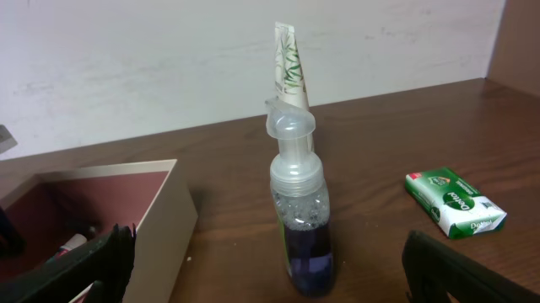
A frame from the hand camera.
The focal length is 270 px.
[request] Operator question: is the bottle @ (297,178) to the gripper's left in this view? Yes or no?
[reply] No.
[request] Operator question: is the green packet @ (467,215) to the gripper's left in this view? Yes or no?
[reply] No.
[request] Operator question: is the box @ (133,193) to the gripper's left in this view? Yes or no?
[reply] Yes.
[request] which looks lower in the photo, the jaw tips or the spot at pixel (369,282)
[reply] The spot at pixel (369,282) is lower in the photo.
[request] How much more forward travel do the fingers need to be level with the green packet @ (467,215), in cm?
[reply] Measured along the approach axis, the fingertips are short of the green packet @ (467,215) by 14.9 cm.
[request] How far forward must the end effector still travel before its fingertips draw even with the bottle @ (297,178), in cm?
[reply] For the fingertips to be even with the bottle @ (297,178), the arm must advance 9.5 cm.
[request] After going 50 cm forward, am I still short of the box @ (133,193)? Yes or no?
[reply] No.
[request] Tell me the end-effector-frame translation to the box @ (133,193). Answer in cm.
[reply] The TCP reaches the box @ (133,193) after a tool-frame translation of 17.5 cm to the left, 12.6 cm down and 22.6 cm forward.
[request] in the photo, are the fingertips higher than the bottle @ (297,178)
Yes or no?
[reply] No.
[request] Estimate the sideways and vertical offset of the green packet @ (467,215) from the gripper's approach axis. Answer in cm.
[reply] In the end effector's frame, pointing the fingers straight at the green packet @ (467,215) calls for a shift of 19.9 cm to the right and 10.1 cm down.
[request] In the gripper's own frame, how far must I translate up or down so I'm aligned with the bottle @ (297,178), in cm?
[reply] The gripper's vertical error to the bottle @ (297,178), expressed in its own frame, is 2.7 cm down.
